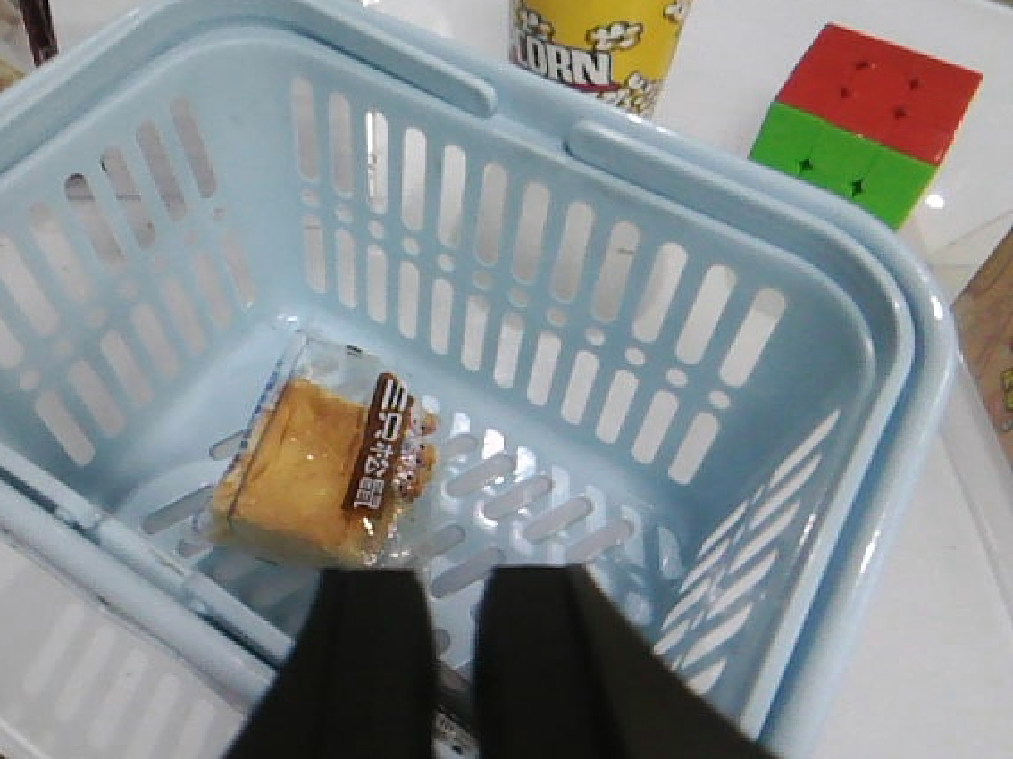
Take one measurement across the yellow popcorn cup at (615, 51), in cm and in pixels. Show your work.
Actual span: about 9.0 cm
Edges: (510, 51), (674, 51)
Span in pixels = 674 - 510 = 164 px
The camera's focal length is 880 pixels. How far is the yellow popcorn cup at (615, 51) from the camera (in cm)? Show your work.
Distance = focal length * actual span / span in pixels = 880 * 9.0 / 164 = 48.3 cm
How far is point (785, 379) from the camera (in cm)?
32.1
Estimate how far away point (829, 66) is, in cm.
47.6
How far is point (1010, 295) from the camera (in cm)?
43.8
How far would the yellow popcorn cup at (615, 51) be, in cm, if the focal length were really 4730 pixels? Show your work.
Distance = focal length * actual span / span in pixels = 4730 * 9.0 / 164 = 259.6 cm
